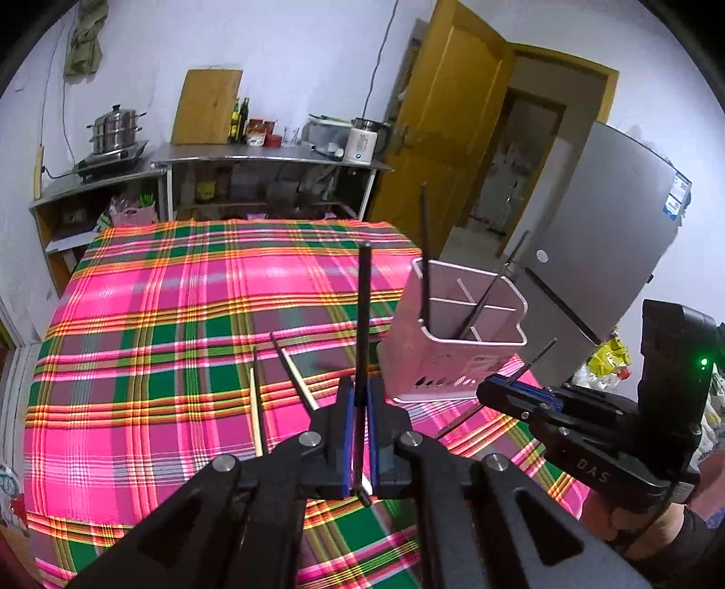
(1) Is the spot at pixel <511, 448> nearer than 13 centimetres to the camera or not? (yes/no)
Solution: No
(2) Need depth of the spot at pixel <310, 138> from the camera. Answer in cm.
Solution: 136 centimetres
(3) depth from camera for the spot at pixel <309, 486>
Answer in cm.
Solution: 7 centimetres
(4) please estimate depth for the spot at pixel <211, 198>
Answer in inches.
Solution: 50 inches
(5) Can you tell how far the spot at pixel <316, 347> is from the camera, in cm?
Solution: 35 centimetres
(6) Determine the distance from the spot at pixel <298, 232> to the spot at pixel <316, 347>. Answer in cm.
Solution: 32 centimetres
